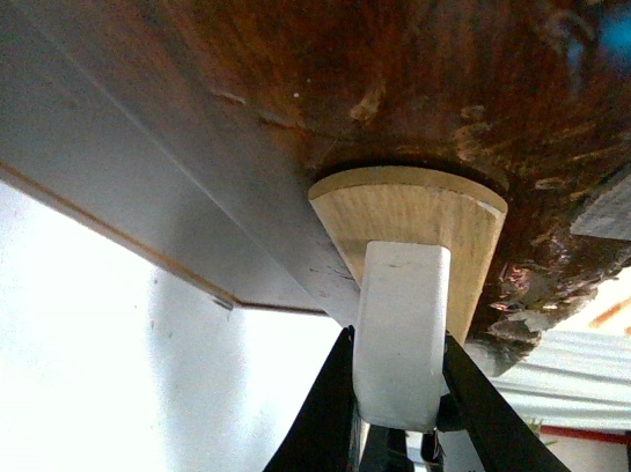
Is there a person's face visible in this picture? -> No, there is no face in view.
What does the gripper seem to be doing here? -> Holding a wooden tool by its white handle against a dark wooden surface
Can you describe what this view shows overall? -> A white block-like handle attached to a light wooden, fan-shaped piece is seen up close, with dark gripper parts at the bottom edge. Behind it is a dark brown, glossy, worn wooden surface beside a grey panel. The area at the lower left is bright white.
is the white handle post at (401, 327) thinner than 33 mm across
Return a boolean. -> True
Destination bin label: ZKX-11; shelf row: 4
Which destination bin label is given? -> ZKX-11
